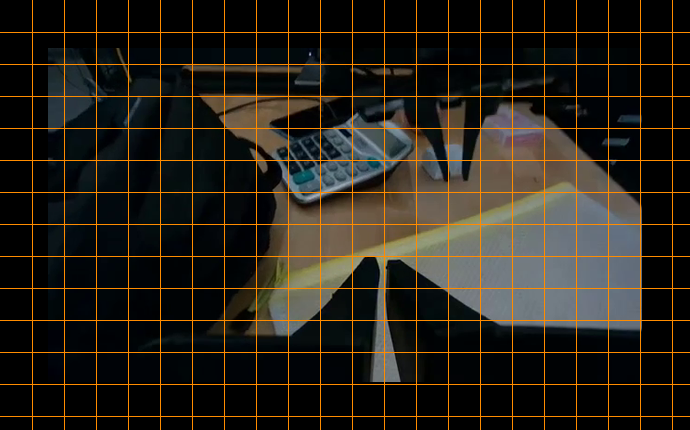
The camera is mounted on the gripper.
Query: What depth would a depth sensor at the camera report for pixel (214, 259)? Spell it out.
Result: nineteen centimetres
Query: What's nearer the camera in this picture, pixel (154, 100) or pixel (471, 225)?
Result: pixel (154, 100)
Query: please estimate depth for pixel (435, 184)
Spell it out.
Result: thirty-five centimetres
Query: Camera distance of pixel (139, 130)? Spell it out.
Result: seventeen centimetres
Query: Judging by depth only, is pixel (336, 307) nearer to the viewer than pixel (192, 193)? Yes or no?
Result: yes
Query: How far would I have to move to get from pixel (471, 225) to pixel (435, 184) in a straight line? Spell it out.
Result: seven centimetres
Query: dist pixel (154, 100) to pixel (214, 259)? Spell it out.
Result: eleven centimetres
